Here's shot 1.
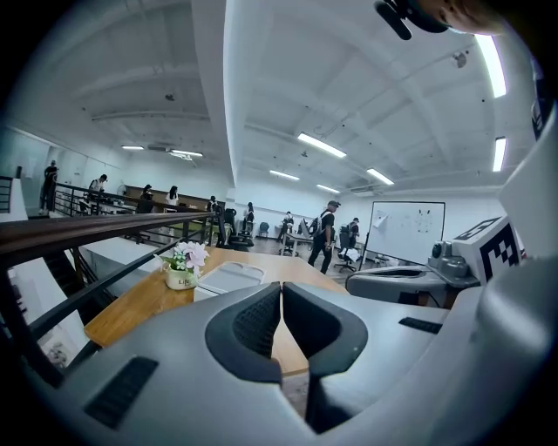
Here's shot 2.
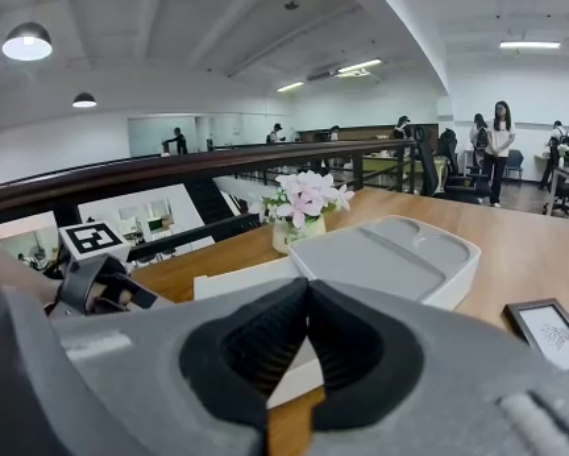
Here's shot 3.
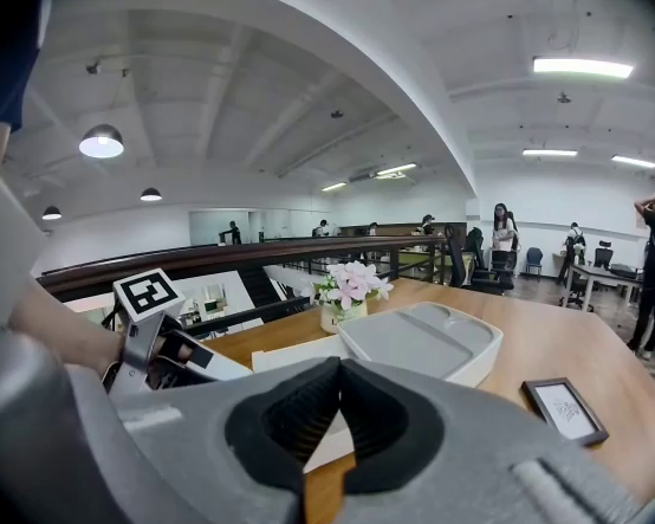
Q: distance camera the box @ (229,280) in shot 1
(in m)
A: 0.44
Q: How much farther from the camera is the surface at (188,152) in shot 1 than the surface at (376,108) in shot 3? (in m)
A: 1.22
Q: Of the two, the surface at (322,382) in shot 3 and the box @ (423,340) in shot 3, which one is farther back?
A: box @ (423,340) in shot 3
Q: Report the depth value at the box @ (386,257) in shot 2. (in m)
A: 0.28
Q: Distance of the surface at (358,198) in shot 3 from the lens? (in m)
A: 5.84
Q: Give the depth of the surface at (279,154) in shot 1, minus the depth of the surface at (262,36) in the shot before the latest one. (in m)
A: 1.58
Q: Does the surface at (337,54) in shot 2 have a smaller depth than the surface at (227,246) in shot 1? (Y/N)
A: N.
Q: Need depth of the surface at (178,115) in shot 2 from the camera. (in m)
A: 4.61
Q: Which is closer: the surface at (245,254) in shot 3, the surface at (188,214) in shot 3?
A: surface at (245,254) in shot 3
